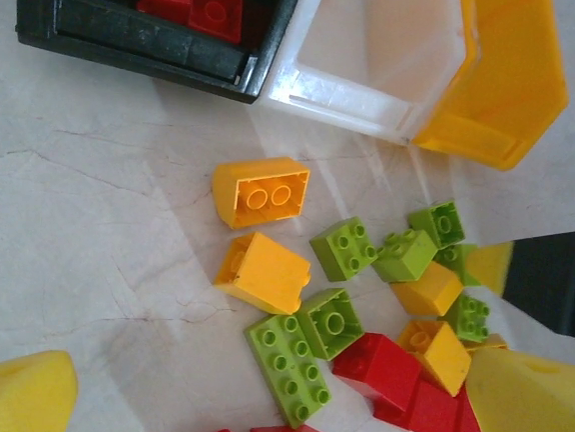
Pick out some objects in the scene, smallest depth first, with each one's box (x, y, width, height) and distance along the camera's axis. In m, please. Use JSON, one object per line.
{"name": "orange toy brick", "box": [214, 232, 96, 83], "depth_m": 0.205}
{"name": "orange toy brick", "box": [213, 157, 97, 72], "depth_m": 0.214}
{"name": "green toy brick", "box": [245, 315, 85, 114], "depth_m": 0.228}
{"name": "red toy brick", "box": [332, 333, 90, 78], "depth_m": 0.231}
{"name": "green toy brick", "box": [295, 288, 69, 72], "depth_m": 0.242}
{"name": "green toy brick", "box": [309, 217, 67, 65], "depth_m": 0.250}
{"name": "green toy brick", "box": [372, 229, 65, 53], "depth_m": 0.257}
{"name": "orange toy brick", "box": [397, 320, 74, 76], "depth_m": 0.258}
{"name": "orange toy brick", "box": [390, 262, 73, 54], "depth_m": 0.271}
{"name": "green toy brick", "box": [438, 294, 52, 49], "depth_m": 0.294}
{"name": "green toy brick", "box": [408, 201, 57, 48], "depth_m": 0.300}

